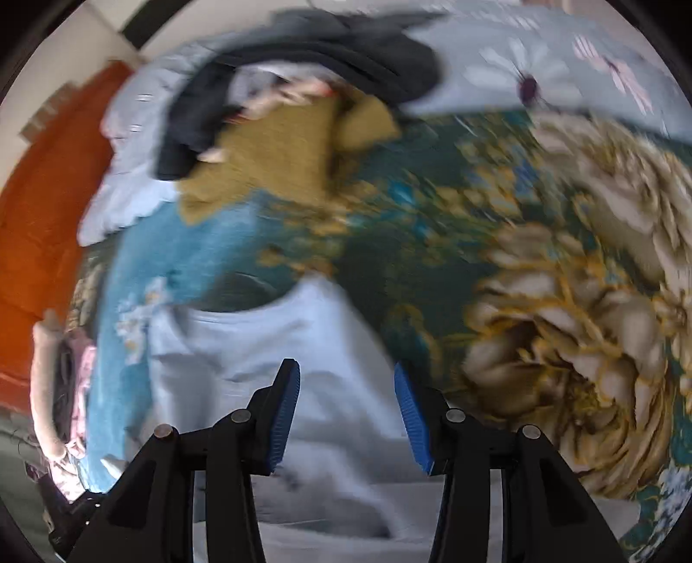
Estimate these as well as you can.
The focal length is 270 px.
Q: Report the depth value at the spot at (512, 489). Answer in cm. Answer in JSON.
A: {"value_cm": 5.1}
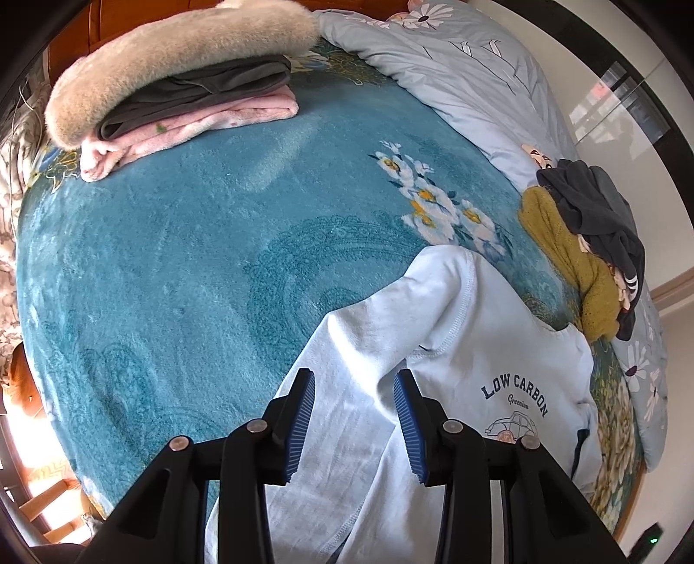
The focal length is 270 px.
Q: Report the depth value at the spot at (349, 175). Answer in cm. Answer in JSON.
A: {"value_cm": 28.5}
